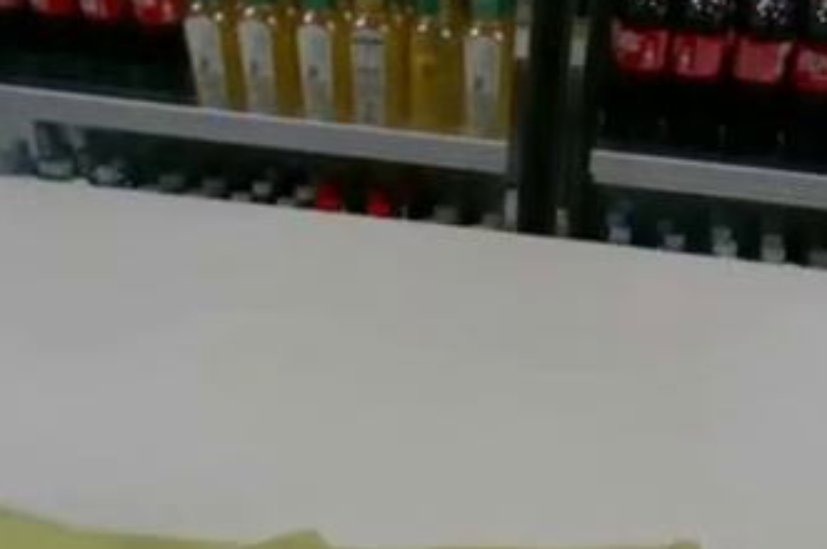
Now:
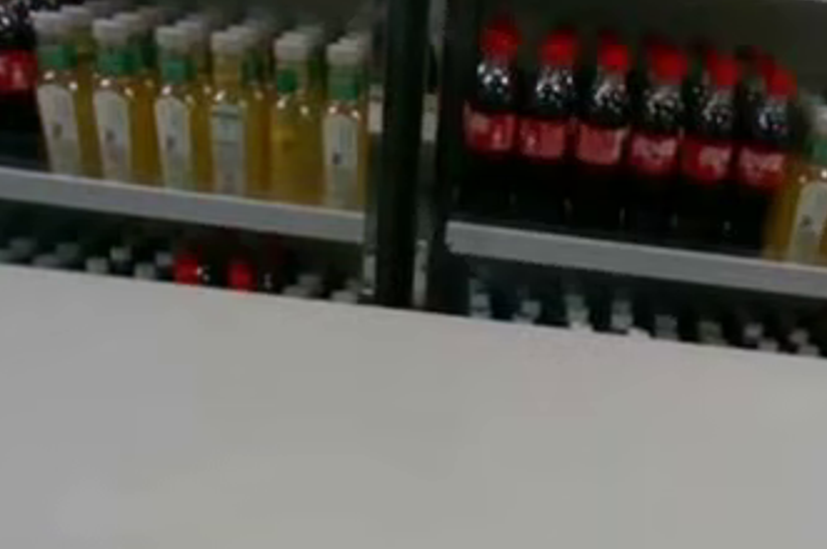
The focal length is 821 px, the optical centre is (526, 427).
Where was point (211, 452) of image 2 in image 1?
[378, 385]
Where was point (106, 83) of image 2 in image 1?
[250, 12]
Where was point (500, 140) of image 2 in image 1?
[652, 59]
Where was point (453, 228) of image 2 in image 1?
[597, 157]
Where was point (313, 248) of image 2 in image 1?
[451, 179]
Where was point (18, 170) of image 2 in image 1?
[167, 105]
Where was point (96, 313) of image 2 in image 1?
[254, 241]
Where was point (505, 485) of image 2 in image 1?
[691, 428]
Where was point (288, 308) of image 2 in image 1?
[436, 237]
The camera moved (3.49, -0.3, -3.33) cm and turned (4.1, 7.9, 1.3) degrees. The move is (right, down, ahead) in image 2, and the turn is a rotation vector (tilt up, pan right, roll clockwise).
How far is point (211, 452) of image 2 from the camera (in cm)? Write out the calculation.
Same point in image 1: (378, 385)
Lens distortion: small
Corrected for the turn = (378, 385) rotated by (-4.1, -7.9, -1.3) degrees = (257, 448)
Parallax in x = 257 - 211 = 46 px
Pixels from centre = 257 - 526 = -269 px
Depth = (focal length × move right - pixels from centre × move ahead) / parallax = (821 × 3.49 - (-269) × (-3.33)) / 46 = (2865.29 - 895.77) / 46 = 1969.52 / 46 = 42.8 cm
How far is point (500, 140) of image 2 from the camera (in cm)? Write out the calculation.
Same point in image 1: (652, 59)
Lens distortion: small
Corrected for the turn = (652, 59) rotated by (-4.1, -7.9, -1.3) degrees = (528, 130)
Parallax in x = 528 - 500 = 28 px
Pixels from centre = 528 - 526 = 2 px
Depth = (focal length × move right - pixels from centre × move ahead) / parallax = (821 × 3.49 - 2 × (-3.33)) / 28 = (2865.29 - (-6.66)) / 28 = 2871.95 / 28 = 102.6 cm
